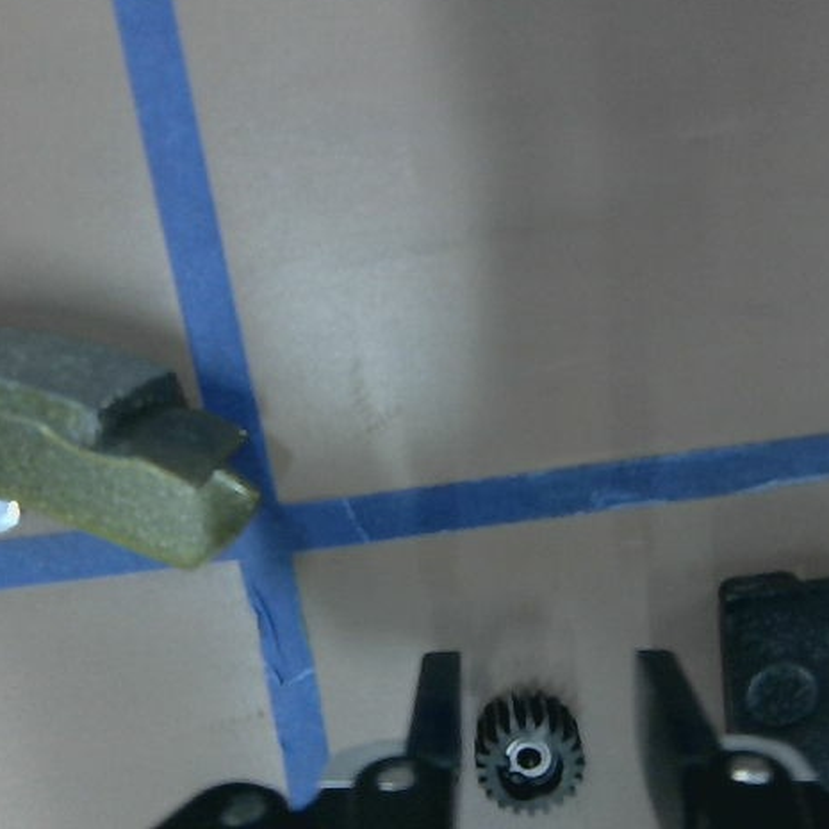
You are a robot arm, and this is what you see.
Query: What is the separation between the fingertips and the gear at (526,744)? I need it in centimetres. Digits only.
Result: 1.2
